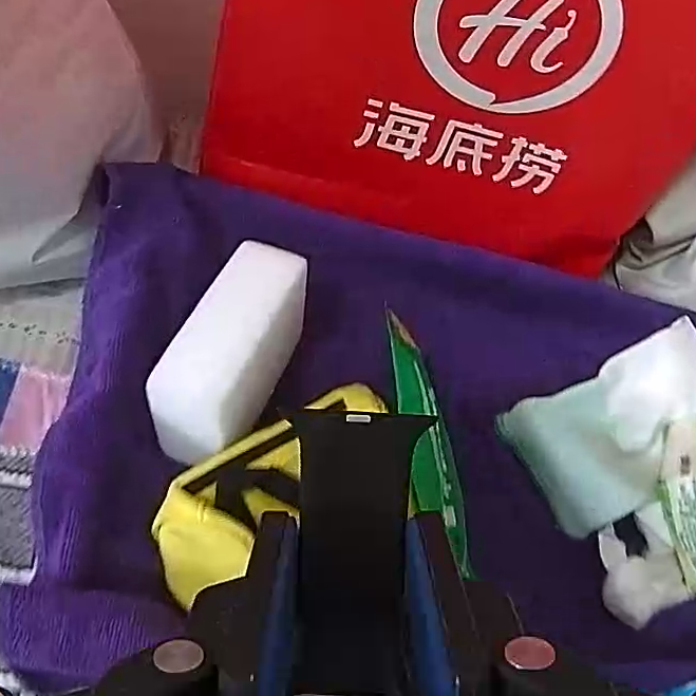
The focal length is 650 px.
### Does the right half of the photo contain less or more of the yellow pouch than the left half?
less

### If the white foam block at 231,362 slid into the green packet at 435,468, which way would the green packet at 435,468 get knocked from the camera's view, left or right?
right

### In a mirror-image copy of the picture, is the green packet at 435,468 farther left than the yellow pouch?
yes

### Which half of the picture would contain the white foam block at 231,362, left or right, after a flip that keeps the top and bottom edges where they are?
right

### Of the two upright gridlines in a rule-of-thirds overlay, which one, right or left, is closer to the purple towel at 466,288?
right

